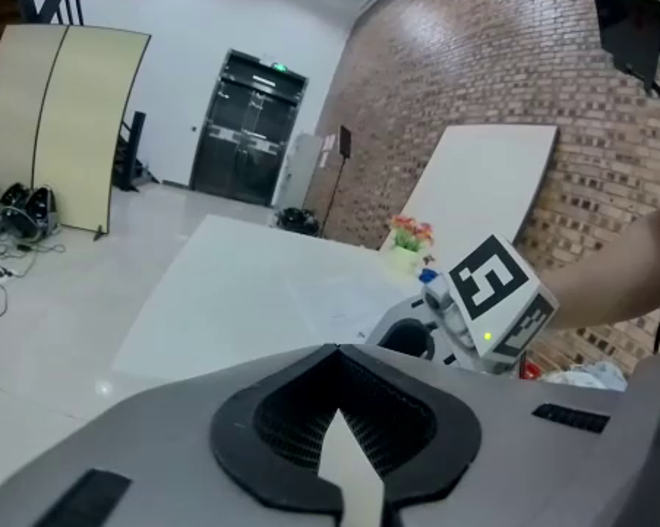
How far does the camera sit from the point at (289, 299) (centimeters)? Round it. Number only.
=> 38
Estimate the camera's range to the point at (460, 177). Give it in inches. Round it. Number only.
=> 52
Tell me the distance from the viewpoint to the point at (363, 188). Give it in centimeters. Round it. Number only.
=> 265
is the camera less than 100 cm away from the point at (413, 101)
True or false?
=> False.
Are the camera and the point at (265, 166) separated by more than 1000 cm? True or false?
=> False.
